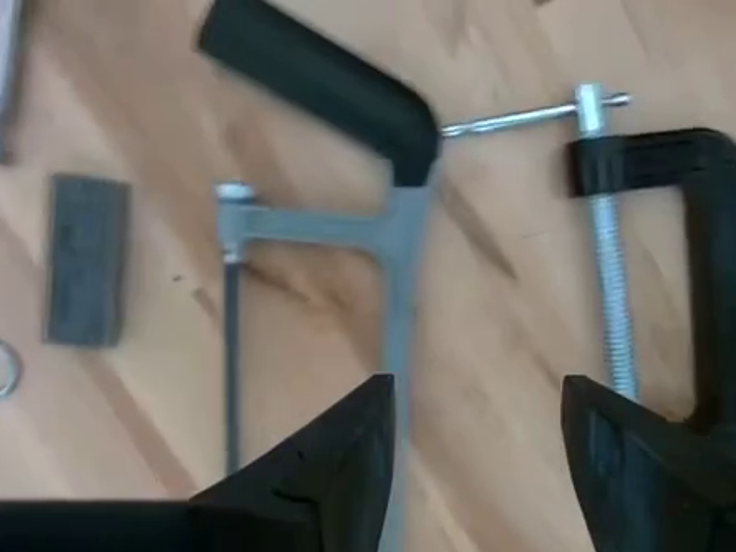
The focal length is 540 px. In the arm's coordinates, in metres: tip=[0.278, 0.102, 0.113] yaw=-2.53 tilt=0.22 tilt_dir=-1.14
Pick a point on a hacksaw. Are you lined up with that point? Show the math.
Hacksaw: at (377, 216)
Where the gripper would land: (444, 304)
Offset right in the image ≈ -0.028 m
Offset up in the image ≈ 0.037 m
Image right, in the arm's axes = (cos(yaw), sin(yaw)) = (cos(-2.53), sin(-2.53)) = (-0.819, -0.574)
Image up, in the arm's axes = (-sin(yaw), cos(yaw)) = (0.574, -0.819)
Move = offset right · image right + offset up · image up = -0.028 · (-0.819, -0.574) + 0.037 · (0.574, -0.819) = (0.044, -0.014) m
Target = tip + move = (0.278, 0.102) + (0.044, -0.014) = (0.322, 0.088) m
Length of the move = √(0.044² + (-0.014)²) = 0.046 m
Lined up (within 0.02 m)? 0.046 ≥ 0.02, so no
